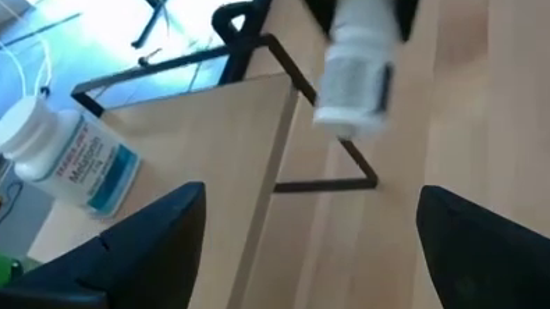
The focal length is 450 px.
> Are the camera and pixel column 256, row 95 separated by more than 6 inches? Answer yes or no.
yes
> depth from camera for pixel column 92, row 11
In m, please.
approx. 3.082 metres
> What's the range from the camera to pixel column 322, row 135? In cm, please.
approx. 46.3 centimetres
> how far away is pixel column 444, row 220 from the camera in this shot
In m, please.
approx. 0.094 metres
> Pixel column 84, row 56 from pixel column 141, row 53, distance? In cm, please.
approx. 60.3 centimetres
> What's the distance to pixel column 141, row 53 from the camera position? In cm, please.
approx. 228.8 centimetres
